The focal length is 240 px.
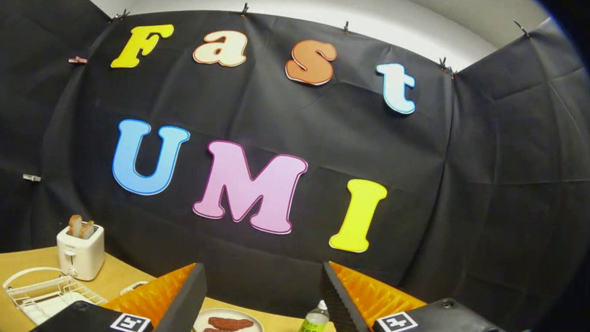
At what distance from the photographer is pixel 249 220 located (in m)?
0.760

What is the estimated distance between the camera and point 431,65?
2.973 ft

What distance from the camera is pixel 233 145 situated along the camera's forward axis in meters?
0.785

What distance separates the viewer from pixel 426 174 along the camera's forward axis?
84.2 centimetres

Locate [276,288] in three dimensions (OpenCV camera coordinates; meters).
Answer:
(-0.055, 0.498, 0.733)

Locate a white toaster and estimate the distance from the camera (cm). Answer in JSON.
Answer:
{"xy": [81, 250], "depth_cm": 40.7}

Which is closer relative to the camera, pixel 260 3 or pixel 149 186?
pixel 149 186

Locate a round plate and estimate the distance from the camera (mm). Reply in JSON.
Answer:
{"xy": [229, 328], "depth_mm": 478}

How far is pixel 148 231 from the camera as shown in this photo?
71.8cm

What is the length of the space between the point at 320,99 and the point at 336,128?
0.454 ft

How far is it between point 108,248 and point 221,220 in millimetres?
549

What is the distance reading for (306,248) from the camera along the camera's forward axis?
30.15 inches

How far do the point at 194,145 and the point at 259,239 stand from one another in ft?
1.437

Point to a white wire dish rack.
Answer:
[46, 289]

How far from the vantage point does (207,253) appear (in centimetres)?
72.9

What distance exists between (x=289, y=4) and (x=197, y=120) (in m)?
0.843

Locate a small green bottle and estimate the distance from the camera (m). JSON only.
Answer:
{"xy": [311, 328], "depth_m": 0.439}

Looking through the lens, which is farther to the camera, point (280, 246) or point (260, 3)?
point (260, 3)

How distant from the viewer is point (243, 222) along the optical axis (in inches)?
29.76

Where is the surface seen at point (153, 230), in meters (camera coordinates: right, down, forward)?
(-0.509, 0.269, 0.721)
